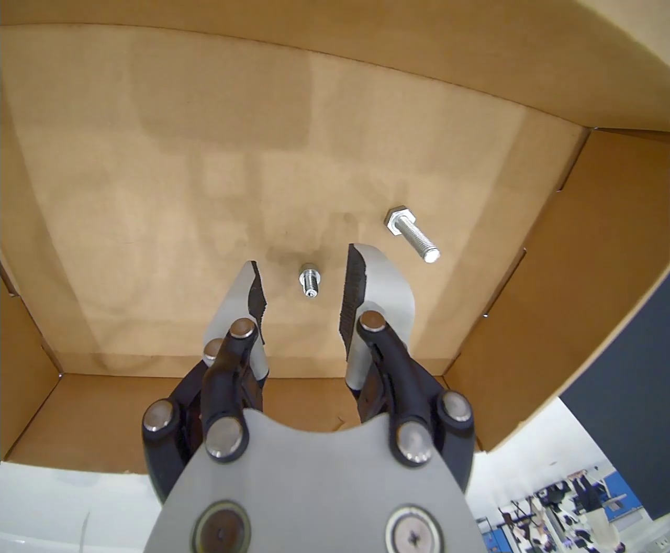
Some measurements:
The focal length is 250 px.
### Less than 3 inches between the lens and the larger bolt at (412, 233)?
Nope

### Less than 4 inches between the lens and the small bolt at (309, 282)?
Nope

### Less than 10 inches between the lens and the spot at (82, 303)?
Yep

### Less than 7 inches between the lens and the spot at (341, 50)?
Yep

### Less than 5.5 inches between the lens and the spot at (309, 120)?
Yep

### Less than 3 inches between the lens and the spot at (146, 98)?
Nope

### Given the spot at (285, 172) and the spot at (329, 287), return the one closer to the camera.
The spot at (285, 172)

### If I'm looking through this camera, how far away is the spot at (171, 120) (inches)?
4.0 inches

